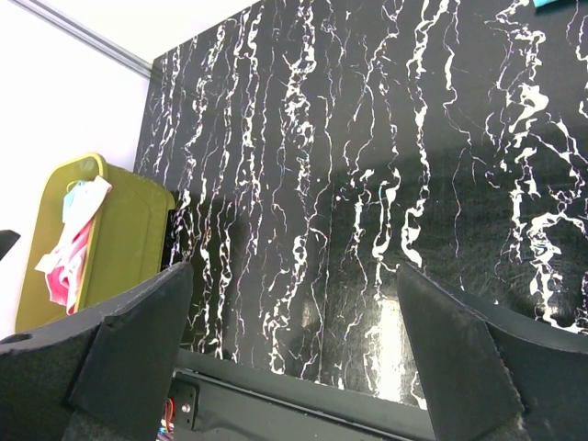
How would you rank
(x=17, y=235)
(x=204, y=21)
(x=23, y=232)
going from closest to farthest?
(x=17, y=235)
(x=23, y=232)
(x=204, y=21)

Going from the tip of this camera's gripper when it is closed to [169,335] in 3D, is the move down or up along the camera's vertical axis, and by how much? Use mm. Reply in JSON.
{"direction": "down", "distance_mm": 19}

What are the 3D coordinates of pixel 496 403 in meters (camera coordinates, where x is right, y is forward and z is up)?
(0.043, 0.076, -0.038)

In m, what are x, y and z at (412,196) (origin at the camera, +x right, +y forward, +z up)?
(0.146, 0.457, 0.036)

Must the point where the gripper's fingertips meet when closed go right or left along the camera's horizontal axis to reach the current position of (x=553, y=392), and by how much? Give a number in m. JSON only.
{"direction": "right", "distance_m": 0.045}

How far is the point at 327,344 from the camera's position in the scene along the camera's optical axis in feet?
1.594

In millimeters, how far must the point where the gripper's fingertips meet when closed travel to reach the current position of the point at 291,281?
398

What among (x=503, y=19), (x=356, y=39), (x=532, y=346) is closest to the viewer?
(x=532, y=346)

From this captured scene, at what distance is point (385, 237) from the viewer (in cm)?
46.8

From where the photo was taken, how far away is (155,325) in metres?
0.111

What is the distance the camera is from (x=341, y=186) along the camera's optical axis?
1.718ft

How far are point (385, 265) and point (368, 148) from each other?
16.8cm

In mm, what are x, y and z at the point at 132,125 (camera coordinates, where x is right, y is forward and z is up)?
(-439, 951, 264)

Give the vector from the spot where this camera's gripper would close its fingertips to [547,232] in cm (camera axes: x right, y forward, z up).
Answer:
(25.7, 21.5, 1.1)

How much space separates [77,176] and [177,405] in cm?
51.1

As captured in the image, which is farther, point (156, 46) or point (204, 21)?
point (156, 46)

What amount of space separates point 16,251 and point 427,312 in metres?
0.886

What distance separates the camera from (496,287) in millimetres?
382

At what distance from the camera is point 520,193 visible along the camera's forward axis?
386mm

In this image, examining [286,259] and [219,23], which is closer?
[286,259]

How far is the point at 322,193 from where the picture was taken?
54.0cm

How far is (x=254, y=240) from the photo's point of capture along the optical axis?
60.3 centimetres

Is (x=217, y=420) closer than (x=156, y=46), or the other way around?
(x=217, y=420)

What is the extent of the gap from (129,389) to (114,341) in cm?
1.7

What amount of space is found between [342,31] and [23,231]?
29.55 inches

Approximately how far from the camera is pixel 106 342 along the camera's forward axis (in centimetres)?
8.2

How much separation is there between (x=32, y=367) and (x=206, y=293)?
609 mm
